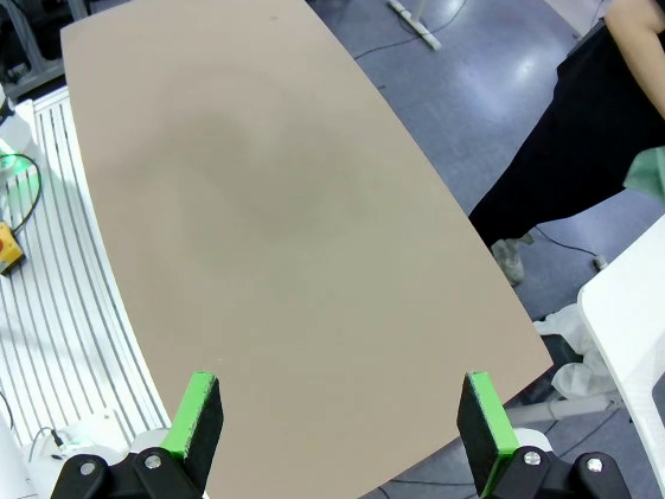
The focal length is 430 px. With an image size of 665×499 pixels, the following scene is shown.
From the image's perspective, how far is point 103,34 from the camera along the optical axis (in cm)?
83.6

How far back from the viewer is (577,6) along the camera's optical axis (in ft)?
9.726

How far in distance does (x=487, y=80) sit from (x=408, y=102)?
23.88 inches

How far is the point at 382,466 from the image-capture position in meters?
0.568

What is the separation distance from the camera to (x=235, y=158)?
0.738m

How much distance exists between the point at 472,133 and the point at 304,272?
1.696 metres

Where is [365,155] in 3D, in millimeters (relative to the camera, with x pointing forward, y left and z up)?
(782, -61, 173)

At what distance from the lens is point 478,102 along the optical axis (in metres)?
2.163

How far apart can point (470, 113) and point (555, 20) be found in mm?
1686

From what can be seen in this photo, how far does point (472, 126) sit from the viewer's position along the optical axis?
6.824 feet

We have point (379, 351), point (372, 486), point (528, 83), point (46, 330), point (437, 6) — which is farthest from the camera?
point (437, 6)

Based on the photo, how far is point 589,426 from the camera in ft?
4.977

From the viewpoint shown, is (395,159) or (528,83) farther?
(528,83)

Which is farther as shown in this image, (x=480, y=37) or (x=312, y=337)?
(x=480, y=37)

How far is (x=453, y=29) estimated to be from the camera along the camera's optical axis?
2.430m

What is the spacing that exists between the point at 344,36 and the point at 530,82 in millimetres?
1172

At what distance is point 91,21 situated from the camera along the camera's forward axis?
0.853 metres

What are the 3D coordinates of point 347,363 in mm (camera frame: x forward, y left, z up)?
(624, -23, -169)

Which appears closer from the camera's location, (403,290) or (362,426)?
(362,426)

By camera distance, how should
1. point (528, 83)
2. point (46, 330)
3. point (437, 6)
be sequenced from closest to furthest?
point (46, 330)
point (528, 83)
point (437, 6)

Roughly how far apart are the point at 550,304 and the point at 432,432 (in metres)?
1.396

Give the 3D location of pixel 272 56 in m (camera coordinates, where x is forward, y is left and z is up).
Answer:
(0.857, 0.128, 0.416)

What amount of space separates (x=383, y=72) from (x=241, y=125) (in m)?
1.603
